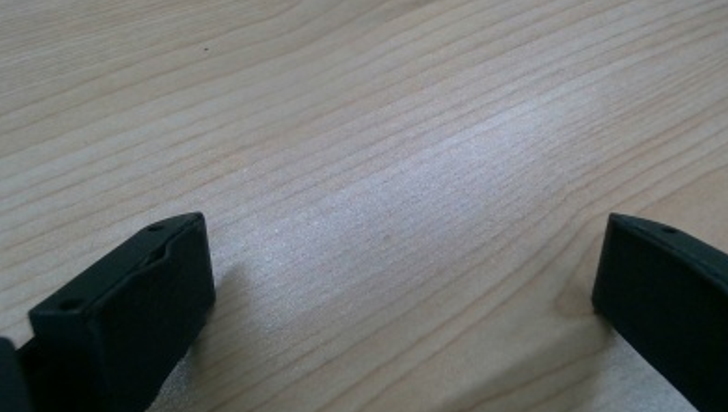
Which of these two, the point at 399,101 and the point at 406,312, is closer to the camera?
the point at 406,312

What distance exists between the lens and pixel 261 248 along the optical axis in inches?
4.15

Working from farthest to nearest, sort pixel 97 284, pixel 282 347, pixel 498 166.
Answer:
pixel 498 166, pixel 282 347, pixel 97 284

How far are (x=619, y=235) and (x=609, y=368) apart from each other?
3.6 centimetres

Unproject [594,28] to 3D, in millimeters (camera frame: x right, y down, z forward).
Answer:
(81, -63, 142)

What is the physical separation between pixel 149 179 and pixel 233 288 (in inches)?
1.65

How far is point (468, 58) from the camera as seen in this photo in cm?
13.5

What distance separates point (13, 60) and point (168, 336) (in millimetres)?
125

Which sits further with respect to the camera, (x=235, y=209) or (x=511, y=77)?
(x=511, y=77)

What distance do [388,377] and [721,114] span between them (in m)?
0.130

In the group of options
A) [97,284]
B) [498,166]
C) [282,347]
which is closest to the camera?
[97,284]

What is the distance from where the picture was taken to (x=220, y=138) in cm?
12.0

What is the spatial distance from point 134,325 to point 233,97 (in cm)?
8.3

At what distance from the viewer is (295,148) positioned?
0.119 m

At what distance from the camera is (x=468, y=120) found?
12.4cm

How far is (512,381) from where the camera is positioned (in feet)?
0.301

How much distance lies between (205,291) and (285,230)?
2.6cm

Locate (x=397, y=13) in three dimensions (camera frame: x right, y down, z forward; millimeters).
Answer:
(12, -69, 144)

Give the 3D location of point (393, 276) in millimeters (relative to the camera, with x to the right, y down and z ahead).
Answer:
(7, 18, 102)

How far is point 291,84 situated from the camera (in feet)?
0.425

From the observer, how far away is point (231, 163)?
0.382 feet

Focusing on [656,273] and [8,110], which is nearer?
[656,273]

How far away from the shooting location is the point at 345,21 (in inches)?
5.61
